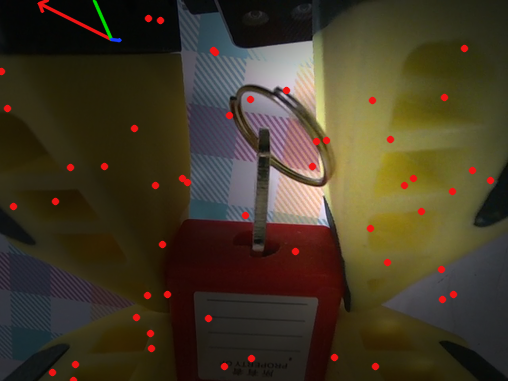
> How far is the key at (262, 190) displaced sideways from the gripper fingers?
Right: 0.002 meters
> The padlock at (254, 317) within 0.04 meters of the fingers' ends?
Yes
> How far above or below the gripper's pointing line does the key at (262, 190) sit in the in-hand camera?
Up: 0.041 meters
